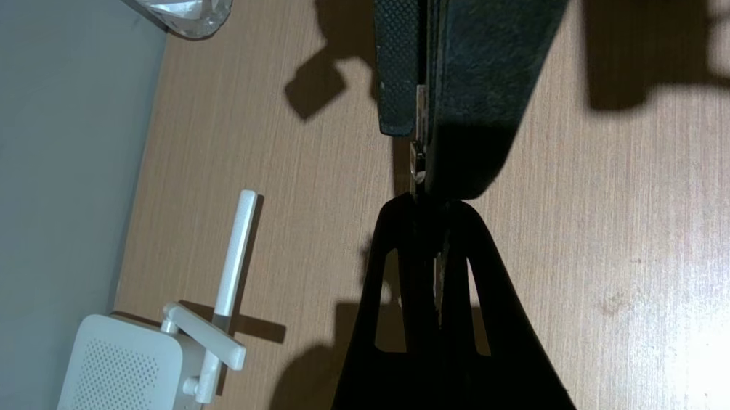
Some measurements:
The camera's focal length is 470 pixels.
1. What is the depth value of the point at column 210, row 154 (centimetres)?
It's about 43.1 cm away.
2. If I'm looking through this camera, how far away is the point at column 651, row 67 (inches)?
I'd estimate 11.9 in.
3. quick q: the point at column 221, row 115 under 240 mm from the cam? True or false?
False.
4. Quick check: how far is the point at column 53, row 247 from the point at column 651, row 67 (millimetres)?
~456 mm
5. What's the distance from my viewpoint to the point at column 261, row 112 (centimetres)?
About 41.5 cm from the camera.
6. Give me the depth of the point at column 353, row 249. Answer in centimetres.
That's 35.3 cm.
